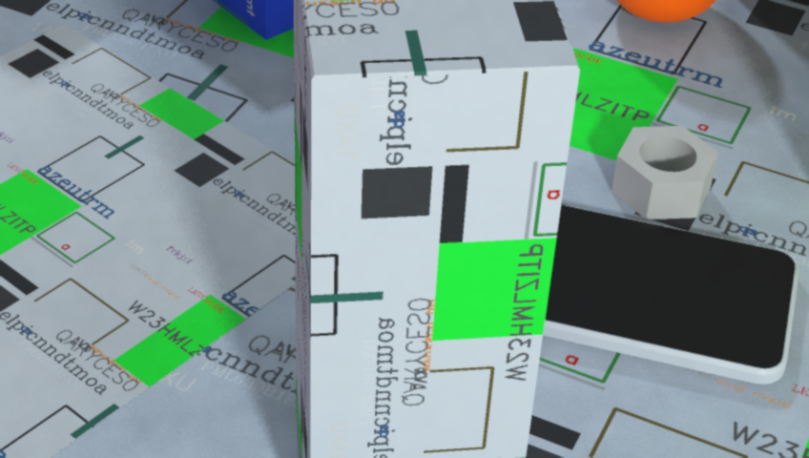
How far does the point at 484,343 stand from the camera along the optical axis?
480 mm

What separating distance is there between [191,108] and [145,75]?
34mm

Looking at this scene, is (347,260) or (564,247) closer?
(347,260)

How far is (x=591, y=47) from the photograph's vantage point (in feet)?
2.53

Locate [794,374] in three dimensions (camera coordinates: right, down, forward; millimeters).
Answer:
(150, 56, 608)

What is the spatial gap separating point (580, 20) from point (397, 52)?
386 millimetres

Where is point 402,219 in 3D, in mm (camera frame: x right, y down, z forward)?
(-1, -3, 443)

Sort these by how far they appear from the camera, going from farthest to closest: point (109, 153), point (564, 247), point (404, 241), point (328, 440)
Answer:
point (109, 153) → point (564, 247) → point (328, 440) → point (404, 241)

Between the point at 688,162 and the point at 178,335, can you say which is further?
the point at 688,162

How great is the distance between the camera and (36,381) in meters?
0.59

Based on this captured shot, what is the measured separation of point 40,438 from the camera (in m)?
0.57

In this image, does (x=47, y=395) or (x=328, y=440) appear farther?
(x=47, y=395)

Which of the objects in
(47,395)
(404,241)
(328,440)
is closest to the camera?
(404,241)

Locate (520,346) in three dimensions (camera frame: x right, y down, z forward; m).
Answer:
(0.036, 0.036, 0.483)

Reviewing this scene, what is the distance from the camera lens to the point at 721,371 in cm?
60.2

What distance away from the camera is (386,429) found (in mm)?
501

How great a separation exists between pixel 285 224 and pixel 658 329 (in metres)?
0.16

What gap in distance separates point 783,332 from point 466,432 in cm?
16.9

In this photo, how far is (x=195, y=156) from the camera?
69.4cm

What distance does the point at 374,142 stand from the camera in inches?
16.69

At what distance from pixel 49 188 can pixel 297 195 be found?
203 millimetres

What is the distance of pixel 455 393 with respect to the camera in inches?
19.44

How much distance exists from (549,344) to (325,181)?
20.8cm
